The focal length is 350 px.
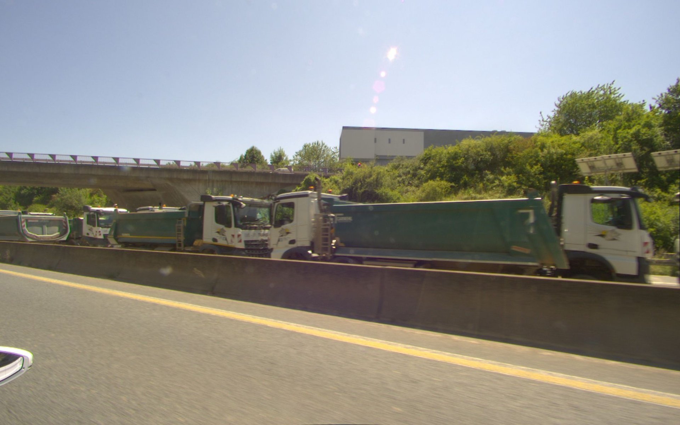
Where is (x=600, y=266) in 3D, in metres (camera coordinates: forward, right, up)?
(9.96, 7.43, -1.30)

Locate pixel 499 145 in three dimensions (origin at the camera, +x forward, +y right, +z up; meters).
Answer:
(35.76, 16.41, 7.24)

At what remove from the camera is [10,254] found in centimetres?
1425

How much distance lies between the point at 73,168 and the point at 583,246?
169 ft

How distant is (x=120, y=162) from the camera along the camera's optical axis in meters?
43.1

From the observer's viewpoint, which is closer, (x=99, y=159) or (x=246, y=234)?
(x=246, y=234)

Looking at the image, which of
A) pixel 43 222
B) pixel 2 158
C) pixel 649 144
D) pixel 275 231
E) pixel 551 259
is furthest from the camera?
pixel 2 158

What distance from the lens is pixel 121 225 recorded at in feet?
53.7

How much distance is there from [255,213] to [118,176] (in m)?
42.3

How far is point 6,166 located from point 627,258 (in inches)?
2291

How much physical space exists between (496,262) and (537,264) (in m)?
0.82

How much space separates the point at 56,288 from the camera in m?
8.11

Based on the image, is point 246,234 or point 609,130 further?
point 609,130

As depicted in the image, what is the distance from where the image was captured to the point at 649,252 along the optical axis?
29.2 feet

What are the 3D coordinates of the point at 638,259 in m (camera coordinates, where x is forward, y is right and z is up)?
(9.05, 7.75, -1.01)

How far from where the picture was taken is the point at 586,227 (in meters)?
9.57

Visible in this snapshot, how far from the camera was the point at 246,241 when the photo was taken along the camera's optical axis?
1268 centimetres

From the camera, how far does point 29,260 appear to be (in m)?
13.0

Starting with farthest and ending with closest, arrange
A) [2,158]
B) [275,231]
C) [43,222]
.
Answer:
[2,158], [43,222], [275,231]

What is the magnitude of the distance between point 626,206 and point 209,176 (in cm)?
4238

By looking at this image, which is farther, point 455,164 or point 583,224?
point 455,164

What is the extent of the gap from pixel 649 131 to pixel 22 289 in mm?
38225

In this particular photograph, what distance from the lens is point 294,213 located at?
1137 centimetres
